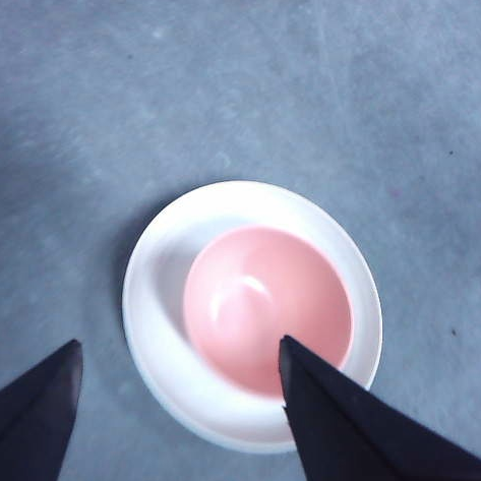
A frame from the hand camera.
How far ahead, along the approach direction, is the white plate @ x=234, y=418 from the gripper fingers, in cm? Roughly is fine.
It's 16 cm.
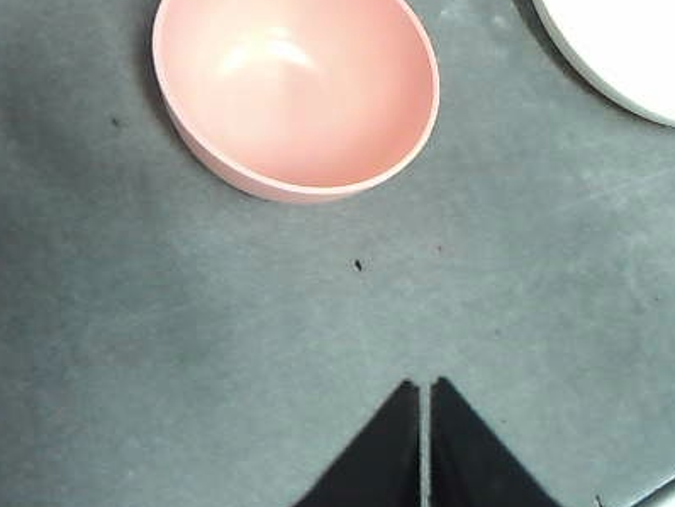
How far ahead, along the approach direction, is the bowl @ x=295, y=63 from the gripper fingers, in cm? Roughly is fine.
It's 27 cm.
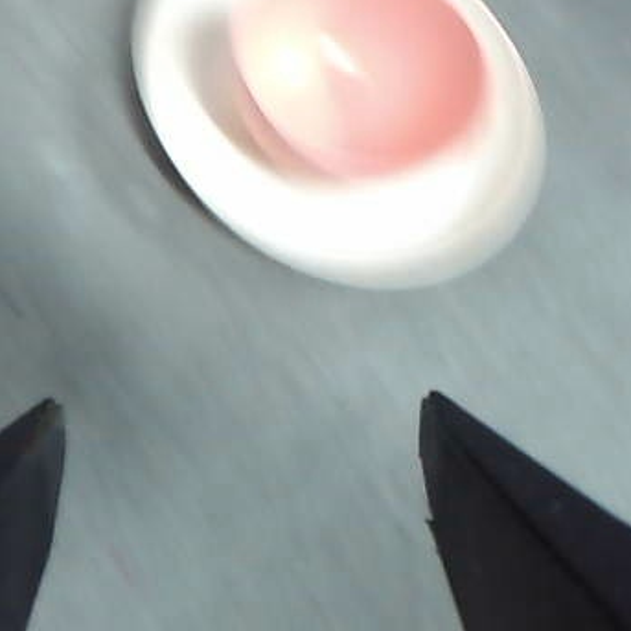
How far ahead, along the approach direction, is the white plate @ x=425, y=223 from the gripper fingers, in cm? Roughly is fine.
It's 26 cm.
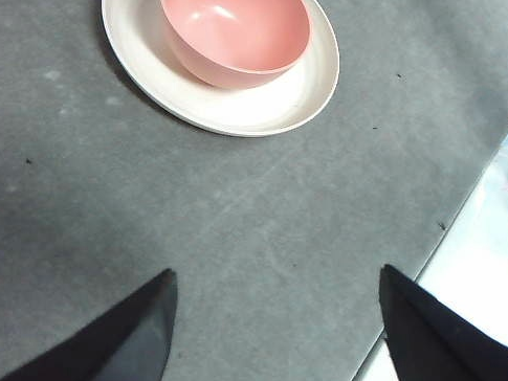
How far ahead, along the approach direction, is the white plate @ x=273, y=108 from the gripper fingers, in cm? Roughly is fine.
It's 28 cm.
